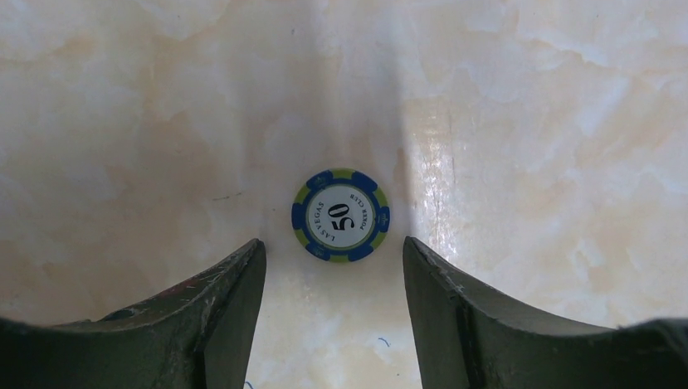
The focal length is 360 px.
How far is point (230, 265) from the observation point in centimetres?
10.8

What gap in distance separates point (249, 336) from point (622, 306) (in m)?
0.16

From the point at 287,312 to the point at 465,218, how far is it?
0.286 ft

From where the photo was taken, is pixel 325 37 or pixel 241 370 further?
pixel 325 37

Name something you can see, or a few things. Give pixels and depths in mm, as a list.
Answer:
- poker chip (340,215): 148 mm

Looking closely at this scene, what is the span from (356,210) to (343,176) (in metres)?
0.01

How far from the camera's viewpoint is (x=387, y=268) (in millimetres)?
154

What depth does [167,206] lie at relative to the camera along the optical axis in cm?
14.7

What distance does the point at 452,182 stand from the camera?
145mm

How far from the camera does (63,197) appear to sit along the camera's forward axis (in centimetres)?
14.7

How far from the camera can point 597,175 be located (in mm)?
144

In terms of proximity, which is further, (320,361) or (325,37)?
(320,361)

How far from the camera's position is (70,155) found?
0.14 m

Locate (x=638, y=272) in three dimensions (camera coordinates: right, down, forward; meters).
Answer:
(0.128, 0.034, 0.154)

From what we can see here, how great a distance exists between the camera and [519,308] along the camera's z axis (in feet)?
0.26

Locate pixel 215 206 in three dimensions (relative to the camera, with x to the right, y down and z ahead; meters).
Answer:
(-0.053, 0.005, 0.147)

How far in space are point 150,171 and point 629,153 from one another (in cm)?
19.2
